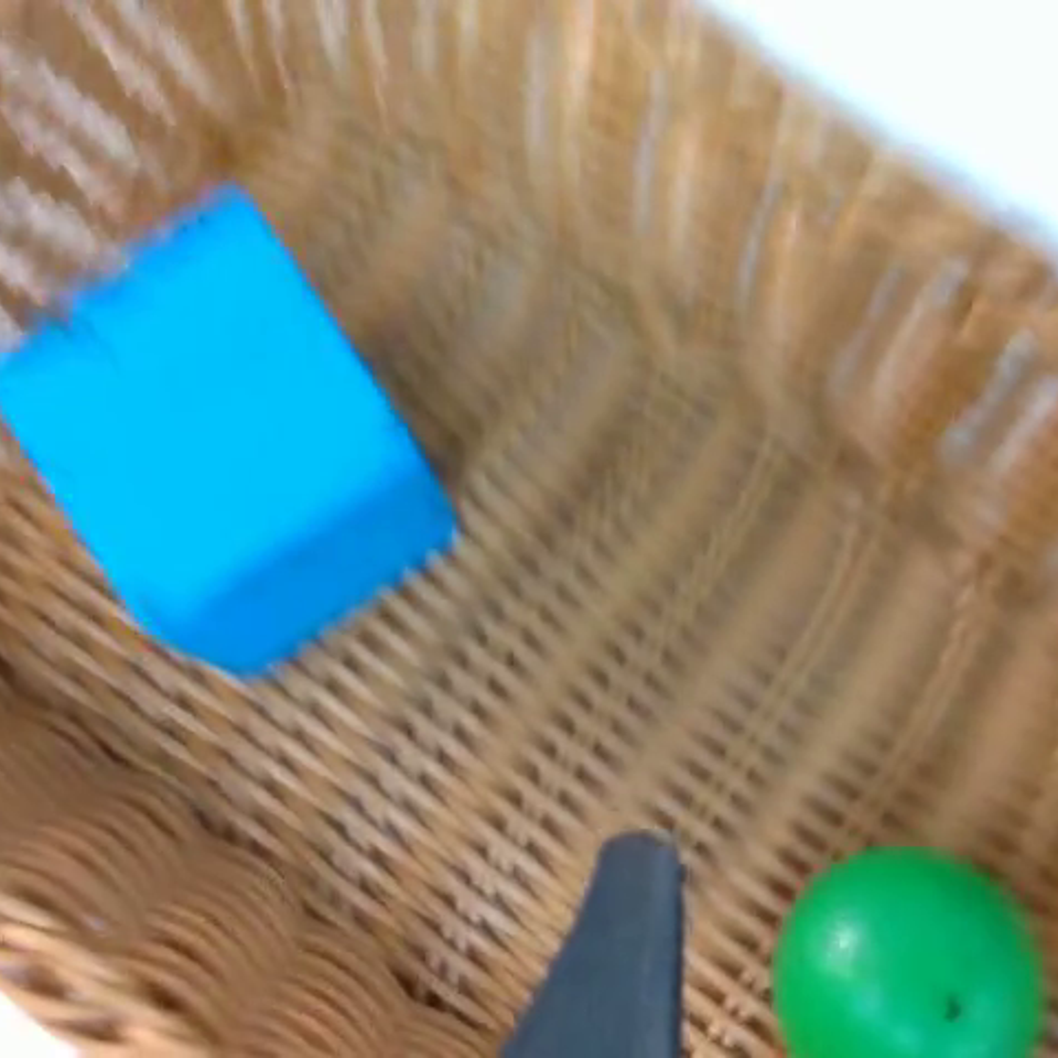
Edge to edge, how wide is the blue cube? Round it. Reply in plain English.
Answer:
2 in, roughly.
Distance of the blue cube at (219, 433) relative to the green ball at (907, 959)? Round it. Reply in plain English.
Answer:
Somewhere around 5 in.
